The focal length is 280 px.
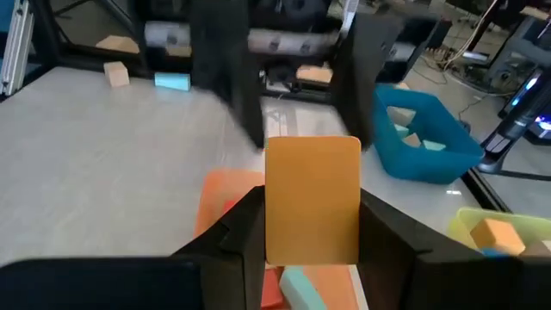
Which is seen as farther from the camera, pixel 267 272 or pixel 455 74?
pixel 455 74

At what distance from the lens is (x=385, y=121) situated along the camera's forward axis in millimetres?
446

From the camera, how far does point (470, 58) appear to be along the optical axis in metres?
3.787

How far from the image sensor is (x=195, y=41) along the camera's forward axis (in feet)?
0.493

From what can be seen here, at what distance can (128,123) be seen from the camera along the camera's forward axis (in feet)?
1.372

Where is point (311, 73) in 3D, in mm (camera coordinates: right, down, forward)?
(79, -177, 608)

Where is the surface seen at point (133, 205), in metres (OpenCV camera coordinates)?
(-0.159, 0.056, 0.313)

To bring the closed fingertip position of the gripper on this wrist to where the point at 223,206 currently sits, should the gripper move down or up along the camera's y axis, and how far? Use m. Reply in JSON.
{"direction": "down", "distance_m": 0.035}

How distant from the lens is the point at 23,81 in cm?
44.9

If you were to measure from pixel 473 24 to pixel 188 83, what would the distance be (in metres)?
4.668

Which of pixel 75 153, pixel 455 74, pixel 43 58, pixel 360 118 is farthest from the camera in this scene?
pixel 455 74

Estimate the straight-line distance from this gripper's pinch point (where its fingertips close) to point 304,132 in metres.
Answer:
0.376

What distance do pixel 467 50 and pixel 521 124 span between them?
247.6 cm

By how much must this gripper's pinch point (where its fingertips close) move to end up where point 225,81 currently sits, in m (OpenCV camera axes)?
(-0.039, -0.062, 0.056)

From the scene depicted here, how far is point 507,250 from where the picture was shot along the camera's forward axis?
0.280 metres

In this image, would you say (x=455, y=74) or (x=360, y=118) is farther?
(x=455, y=74)

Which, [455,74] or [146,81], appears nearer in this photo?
[146,81]

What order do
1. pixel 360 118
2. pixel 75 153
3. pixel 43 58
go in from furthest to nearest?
pixel 43 58 → pixel 75 153 → pixel 360 118

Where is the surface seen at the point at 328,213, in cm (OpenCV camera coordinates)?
(1.7, 1.8, 8.8)

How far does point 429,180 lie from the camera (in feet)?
1.389

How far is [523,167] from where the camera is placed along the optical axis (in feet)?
7.008

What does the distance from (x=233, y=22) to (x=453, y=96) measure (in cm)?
360.2

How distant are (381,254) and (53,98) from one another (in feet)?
1.748

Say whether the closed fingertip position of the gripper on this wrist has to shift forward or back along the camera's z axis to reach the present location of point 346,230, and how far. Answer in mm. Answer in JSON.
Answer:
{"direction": "back", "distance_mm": 22}

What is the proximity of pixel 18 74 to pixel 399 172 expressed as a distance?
606mm

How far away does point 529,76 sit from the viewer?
315.4 cm

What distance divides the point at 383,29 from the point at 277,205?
126 mm
